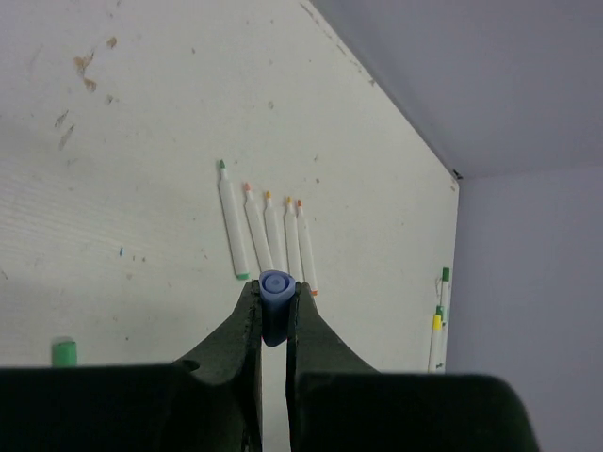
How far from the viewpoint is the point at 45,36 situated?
0.23 metres

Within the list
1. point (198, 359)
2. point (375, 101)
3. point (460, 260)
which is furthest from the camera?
point (460, 260)

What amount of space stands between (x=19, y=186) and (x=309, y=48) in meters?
0.34

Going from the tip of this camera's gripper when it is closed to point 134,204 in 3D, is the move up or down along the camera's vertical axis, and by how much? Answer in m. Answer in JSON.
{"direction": "up", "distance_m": 0.042}

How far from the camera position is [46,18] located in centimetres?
23.1

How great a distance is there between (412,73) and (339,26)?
145 millimetres

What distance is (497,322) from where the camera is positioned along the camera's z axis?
2.609ft

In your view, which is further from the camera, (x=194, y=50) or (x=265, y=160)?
(x=265, y=160)

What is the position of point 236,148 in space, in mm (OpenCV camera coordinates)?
(-68, -77, 349)

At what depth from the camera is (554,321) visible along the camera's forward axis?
735 millimetres

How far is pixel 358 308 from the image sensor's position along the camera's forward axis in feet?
1.69

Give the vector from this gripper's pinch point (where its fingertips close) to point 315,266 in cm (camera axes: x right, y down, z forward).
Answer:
(1.7, 2.1, 29.4)

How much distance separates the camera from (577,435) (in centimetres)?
66.7

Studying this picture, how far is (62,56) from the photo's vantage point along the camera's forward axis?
237mm

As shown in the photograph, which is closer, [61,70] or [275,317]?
[275,317]

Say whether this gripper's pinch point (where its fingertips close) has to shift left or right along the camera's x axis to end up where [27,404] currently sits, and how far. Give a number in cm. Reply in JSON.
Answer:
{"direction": "left", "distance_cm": 1.6}

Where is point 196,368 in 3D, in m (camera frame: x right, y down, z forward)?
(-0.022, 0.027, 0.072)

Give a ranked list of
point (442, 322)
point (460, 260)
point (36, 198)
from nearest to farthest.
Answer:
point (36, 198) → point (442, 322) → point (460, 260)

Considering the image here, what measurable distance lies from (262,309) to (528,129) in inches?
28.22

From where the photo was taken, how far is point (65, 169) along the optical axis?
0.24 metres

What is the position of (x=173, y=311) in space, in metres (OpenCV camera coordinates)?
(-0.108, 0.067, 0.297)

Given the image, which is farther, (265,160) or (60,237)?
(265,160)

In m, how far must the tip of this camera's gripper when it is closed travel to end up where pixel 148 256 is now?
0.17

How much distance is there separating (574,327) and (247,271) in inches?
27.73

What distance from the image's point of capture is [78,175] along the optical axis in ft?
0.80

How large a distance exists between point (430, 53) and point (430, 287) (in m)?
0.43

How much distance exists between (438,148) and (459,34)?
0.32 m
